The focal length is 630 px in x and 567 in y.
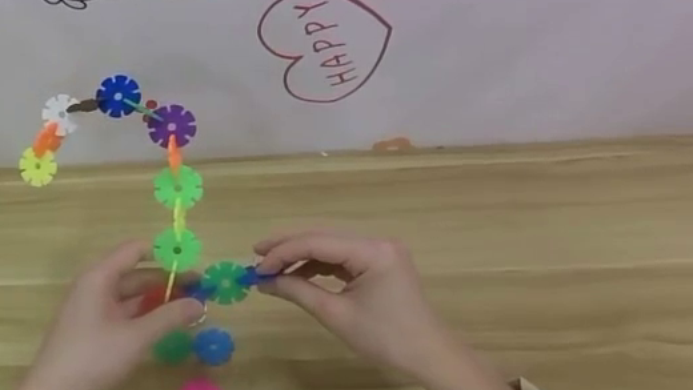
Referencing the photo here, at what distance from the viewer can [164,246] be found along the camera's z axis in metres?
0.399

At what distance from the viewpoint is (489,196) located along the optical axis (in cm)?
65.5

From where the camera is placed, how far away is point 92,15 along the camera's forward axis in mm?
478

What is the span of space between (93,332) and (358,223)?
311mm

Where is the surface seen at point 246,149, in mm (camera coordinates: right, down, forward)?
(-99, -50, 651)

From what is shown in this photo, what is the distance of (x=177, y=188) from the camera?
0.402m

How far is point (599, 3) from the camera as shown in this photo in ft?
1.915

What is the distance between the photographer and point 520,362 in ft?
1.807

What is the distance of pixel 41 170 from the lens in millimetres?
415

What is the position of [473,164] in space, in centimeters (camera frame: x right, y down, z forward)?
(11.7, -3.4, 67.8)

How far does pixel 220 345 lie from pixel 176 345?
35 mm

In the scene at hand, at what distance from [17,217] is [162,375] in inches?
8.62

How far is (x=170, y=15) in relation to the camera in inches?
19.58

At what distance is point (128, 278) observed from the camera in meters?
0.407

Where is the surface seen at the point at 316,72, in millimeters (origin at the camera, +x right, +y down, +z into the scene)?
(-25, -122, 581)
